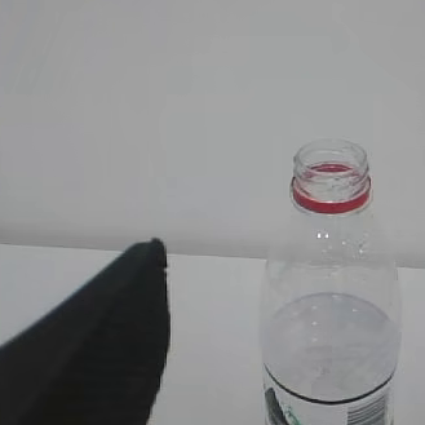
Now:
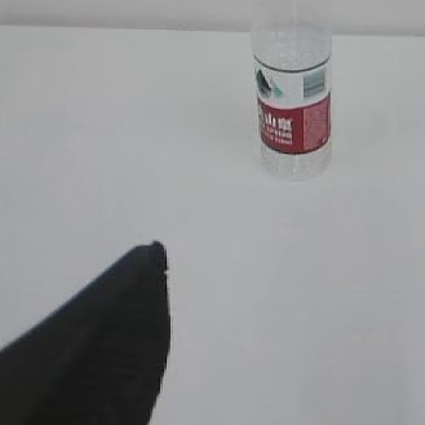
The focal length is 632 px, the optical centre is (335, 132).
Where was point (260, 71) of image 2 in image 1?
[272, 391]
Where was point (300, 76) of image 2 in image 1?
[342, 410]
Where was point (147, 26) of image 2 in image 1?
hidden
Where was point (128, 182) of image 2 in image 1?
out of view
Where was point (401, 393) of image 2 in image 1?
out of view
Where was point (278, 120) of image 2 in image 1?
out of view
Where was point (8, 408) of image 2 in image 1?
on the gripper
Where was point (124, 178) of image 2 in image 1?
out of view
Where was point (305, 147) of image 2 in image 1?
out of view
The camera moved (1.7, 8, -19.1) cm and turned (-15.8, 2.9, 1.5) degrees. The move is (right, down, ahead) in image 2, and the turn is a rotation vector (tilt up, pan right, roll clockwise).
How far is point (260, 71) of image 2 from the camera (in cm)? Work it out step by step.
Match in image 1: (272, 391)
Lens distortion: small
Corrected for the turn = (272, 391) rotated by (15.8, -2.9, -1.5) degrees = (249, 207)
Shift in y = 207 - 71 = 136 px
Pixels from centre = 207 - 132 = 75 px
Depth = (focal length * move down - pixels from centre * move ahead) / shift = (632 * 8 - 75 * (-19.1)) / 136 = (5056 - (-1432.5)) / 136 = 6488.5 / 136 = 47.7 cm
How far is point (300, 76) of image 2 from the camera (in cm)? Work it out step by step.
Match in image 1: (342, 410)
Lens distortion: small
Corrected for the turn = (342, 410) rotated by (15.8, -2.9, -1.5) degrees = (315, 220)
Shift in y = 220 - 76 = 144 px
Pixels from centre = 220 - 132 = 88 px
Depth = (focal length * move down - pixels from centre * move ahead) / shift = (632 * 8 - 88 * (-19.1)) / 144 = (5056 - (-1680.8)) / 144 = 6736.8 / 144 = 46.8 cm
